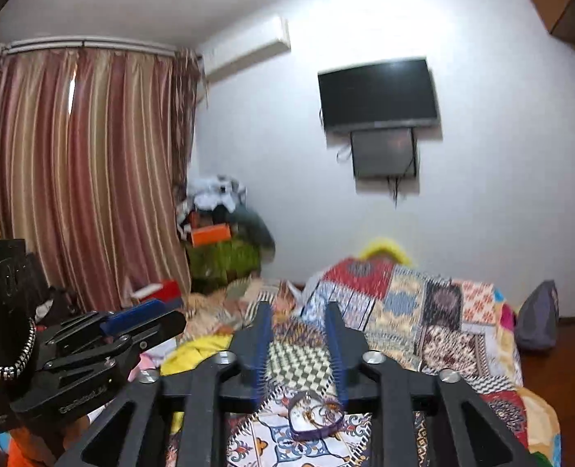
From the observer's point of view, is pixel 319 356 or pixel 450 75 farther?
pixel 450 75

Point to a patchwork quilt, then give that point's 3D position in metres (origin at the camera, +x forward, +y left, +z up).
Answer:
(425, 304), at (0.719, -0.454, -0.229)

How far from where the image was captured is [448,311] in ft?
2.181

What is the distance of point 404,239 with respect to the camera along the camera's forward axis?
146.5cm

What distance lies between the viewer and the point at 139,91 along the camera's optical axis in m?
1.632

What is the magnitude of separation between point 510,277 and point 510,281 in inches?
1.05

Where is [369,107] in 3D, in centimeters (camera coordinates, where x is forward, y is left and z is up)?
(132.7, -48.1, 76.4)

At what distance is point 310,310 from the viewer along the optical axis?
0.769 meters

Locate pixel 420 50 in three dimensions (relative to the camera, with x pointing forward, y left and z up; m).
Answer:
(1.096, -0.805, 1.158)

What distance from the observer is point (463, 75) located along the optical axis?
1.003 m

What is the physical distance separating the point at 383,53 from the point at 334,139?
70.0cm

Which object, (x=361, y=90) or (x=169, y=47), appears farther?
(x=169, y=47)

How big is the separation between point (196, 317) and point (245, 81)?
71.47 inches

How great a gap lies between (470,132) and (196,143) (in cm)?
226.6

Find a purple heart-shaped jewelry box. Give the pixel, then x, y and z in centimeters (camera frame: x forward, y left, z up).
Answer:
(314, 420), at (33.5, -4.4, -31.1)

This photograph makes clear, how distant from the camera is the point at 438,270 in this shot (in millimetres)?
1375

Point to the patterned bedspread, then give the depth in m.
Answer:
(286, 459), 0.270 m

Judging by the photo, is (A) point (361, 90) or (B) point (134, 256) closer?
(A) point (361, 90)

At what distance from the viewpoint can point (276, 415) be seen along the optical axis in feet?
1.214

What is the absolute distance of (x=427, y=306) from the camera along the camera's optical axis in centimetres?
70.7
